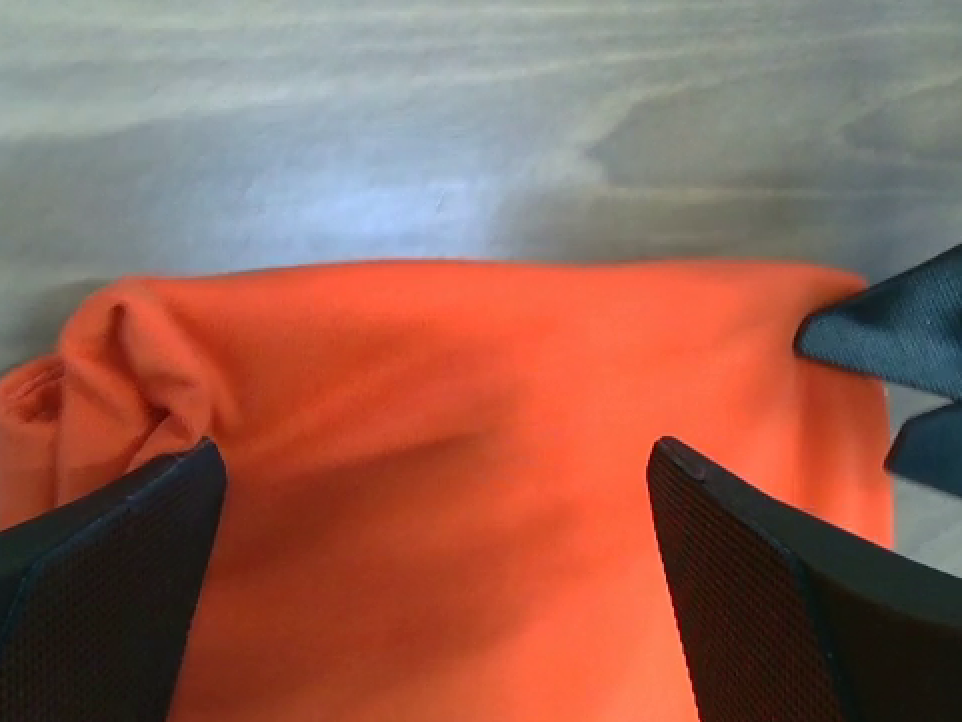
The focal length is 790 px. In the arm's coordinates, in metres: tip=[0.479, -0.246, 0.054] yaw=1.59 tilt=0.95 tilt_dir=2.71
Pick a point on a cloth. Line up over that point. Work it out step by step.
Cloth: at (433, 643)
Where the gripper would land: (386, 442)
Offset right in the picture ~ 0.009 m
Offset up in the picture ~ -0.044 m
Picture right, in the arm's axes = (cos(yaw), sin(yaw)) = (cos(1.59), sin(1.59)) = (-0.019, 1.000)
Picture up, in the arm's axes = (-sin(yaw), cos(yaw)) = (-1.000, -0.019)
Move = offset right * picture right + offset up * picture up = 0.009 * (-0.019, 1.000) + (-0.044) * (-1.000, -0.019) = (0.044, 0.010) m
Target = tip + move = (0.479, -0.246) + (0.044, 0.010) = (0.523, -0.236) m
Length of the move = sqrt(0.044**2 + 0.010**2) = 0.045 m
Already lined up (within 0.02 m)? 0.045 >= 0.02, so no
